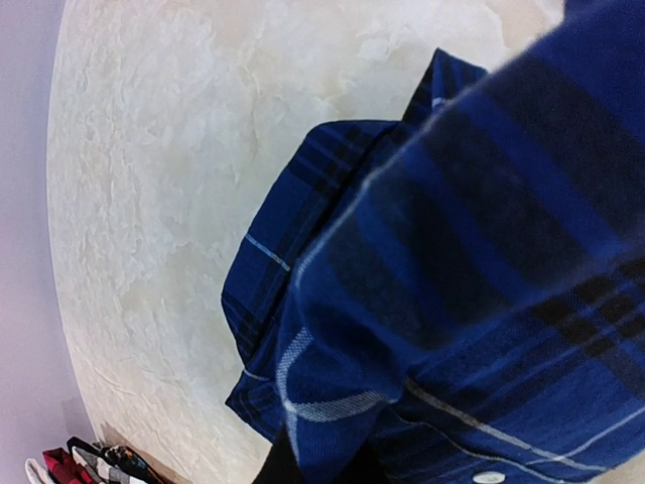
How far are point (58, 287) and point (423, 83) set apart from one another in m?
0.494

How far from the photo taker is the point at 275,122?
7.60 inches

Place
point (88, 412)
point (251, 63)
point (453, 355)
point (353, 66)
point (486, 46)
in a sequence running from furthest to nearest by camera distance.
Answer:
point (88, 412) > point (251, 63) > point (353, 66) > point (486, 46) > point (453, 355)

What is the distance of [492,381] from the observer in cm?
8.1

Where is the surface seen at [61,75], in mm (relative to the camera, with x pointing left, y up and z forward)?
(324, 203, 313)

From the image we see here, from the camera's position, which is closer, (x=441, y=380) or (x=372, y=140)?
(x=441, y=380)

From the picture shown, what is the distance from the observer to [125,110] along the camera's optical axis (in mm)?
255

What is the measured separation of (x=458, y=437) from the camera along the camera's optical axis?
0.292 ft

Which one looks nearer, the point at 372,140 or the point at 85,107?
the point at 372,140

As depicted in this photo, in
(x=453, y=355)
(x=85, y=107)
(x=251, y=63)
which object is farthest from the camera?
(x=85, y=107)

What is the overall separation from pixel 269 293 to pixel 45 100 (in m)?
0.440

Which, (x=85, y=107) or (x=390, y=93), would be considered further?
(x=85, y=107)

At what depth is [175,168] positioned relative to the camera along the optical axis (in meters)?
0.234

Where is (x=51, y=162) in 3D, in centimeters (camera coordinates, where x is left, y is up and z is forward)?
(34.5, 9.5, 34.1)

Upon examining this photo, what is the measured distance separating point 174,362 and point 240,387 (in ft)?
0.261

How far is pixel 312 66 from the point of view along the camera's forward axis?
0.583ft

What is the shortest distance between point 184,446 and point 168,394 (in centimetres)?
6.8

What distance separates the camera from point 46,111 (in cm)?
34.4

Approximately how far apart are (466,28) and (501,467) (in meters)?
0.190

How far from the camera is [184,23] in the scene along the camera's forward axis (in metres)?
0.214

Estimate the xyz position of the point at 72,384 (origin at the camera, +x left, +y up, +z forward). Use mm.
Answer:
(409, -244, 427)

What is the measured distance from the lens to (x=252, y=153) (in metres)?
0.203

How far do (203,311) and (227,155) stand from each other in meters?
0.116
